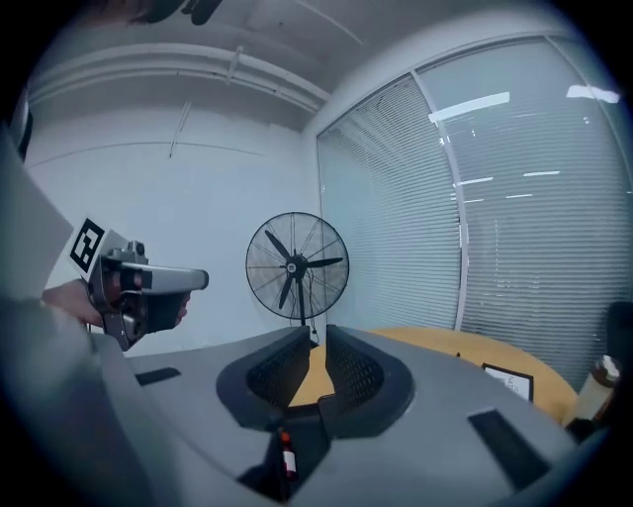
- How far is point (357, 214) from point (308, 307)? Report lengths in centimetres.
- Approximately 79.8 cm.
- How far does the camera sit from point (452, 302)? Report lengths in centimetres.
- Approximately 60.7 cm.
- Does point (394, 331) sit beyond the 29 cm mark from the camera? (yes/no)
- Yes.
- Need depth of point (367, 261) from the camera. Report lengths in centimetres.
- Approximately 102.7 cm.
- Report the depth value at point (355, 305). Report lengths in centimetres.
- Approximately 112.5 cm.
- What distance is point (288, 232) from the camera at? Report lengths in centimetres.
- Approximately 105.3 cm.
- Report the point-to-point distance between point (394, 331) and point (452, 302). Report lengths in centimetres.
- Approximately 34.8 cm.
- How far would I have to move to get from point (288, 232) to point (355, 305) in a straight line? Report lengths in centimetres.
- Approximately 76.0 cm.
